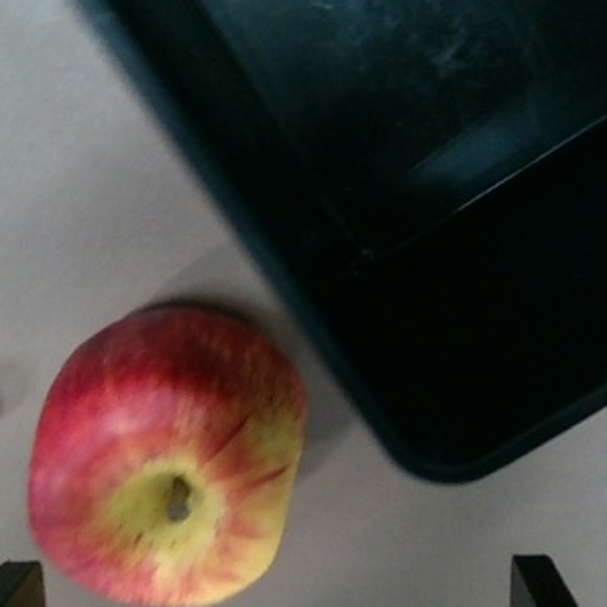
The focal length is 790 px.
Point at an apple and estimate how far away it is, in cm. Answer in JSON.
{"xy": [170, 432], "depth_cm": 17.3}
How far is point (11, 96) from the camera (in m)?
0.20
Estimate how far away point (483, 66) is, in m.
0.21
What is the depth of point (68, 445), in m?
0.17
